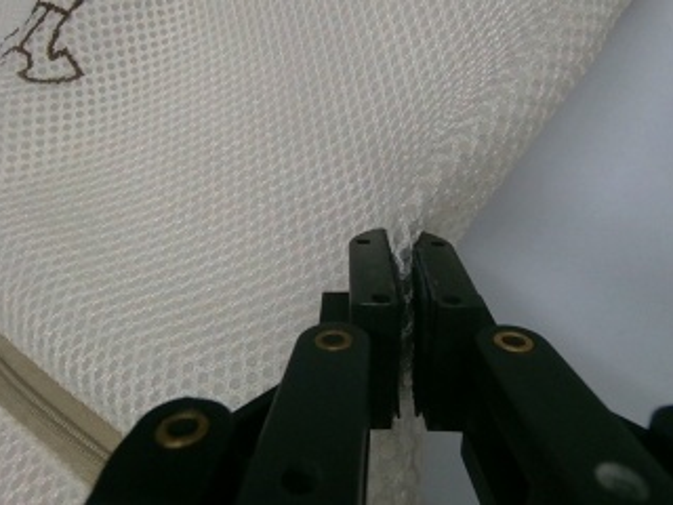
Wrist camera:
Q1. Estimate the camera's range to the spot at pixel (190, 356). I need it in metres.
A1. It's roughly 0.125 m from the lens.

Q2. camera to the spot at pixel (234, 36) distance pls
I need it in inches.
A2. The camera is 7.0 in from the spot at pixel (234, 36).

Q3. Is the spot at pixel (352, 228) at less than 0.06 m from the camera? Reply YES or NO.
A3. NO

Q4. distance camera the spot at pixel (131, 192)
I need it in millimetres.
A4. Somewhere near 166 mm.

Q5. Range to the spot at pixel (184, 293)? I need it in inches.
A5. Looks like 5.4 in.

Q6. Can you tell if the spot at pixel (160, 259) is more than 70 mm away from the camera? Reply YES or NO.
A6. YES

